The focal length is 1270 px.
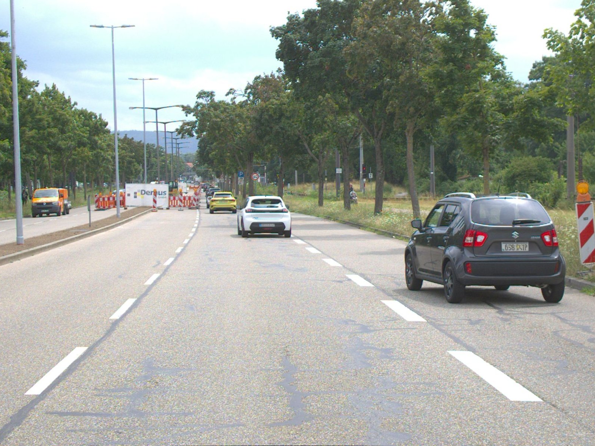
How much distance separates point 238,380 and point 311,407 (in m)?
1.43

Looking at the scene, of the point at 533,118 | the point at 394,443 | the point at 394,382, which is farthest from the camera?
the point at 533,118

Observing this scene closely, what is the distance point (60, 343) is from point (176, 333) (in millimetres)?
1545

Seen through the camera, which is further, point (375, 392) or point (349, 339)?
point (349, 339)

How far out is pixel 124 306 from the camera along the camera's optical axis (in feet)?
56.9

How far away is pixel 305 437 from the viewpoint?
827cm

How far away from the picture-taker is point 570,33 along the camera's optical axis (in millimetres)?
24820

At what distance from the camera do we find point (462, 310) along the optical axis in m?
17.4

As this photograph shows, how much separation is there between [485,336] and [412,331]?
86 centimetres

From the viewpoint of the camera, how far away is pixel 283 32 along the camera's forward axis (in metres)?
60.0

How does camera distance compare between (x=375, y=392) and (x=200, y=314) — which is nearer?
(x=375, y=392)

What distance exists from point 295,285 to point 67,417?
1264 centimetres

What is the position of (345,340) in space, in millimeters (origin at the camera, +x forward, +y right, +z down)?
(13625, 509, 1249)

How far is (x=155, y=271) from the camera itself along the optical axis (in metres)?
24.6

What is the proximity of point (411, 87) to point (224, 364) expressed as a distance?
119ft

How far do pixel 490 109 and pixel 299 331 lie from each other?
21224mm

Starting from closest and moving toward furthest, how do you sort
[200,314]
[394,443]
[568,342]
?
1. [394,443]
2. [568,342]
3. [200,314]

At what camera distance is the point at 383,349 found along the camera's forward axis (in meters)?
12.9

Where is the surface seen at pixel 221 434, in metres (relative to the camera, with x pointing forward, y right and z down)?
(8.34, -0.50, 1.38)

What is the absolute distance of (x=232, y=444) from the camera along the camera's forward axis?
799 centimetres

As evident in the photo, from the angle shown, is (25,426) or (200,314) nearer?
(25,426)

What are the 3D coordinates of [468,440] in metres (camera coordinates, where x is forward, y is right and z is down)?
(8.23, 1.10, 1.39)

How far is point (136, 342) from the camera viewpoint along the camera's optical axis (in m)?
13.4
